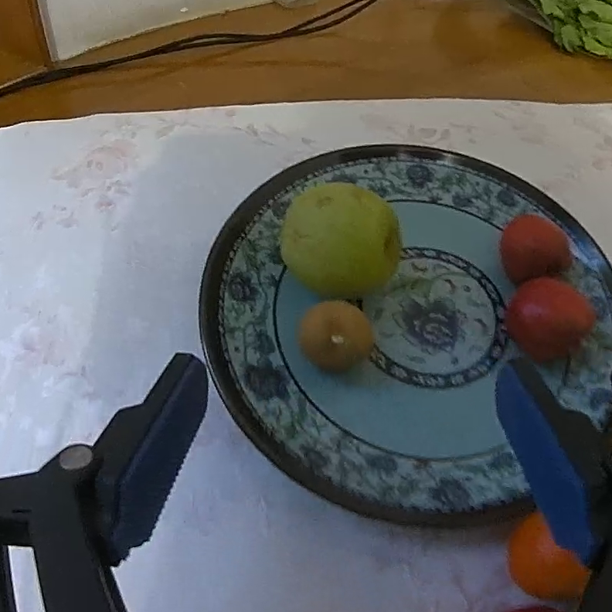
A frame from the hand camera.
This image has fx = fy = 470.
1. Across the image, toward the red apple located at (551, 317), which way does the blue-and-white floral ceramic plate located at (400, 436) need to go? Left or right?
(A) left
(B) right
(B)
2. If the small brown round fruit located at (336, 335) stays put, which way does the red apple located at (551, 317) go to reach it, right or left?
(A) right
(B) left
(B)
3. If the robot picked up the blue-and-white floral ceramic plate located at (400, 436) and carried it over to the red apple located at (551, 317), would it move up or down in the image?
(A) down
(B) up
(B)
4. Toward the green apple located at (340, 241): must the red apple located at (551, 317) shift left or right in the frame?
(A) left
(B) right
(A)
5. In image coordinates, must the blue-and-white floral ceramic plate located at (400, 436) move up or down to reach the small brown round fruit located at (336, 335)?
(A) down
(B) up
(B)
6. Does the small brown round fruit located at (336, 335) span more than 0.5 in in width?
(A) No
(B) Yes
(B)
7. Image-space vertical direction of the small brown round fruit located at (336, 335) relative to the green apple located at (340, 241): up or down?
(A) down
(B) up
(A)
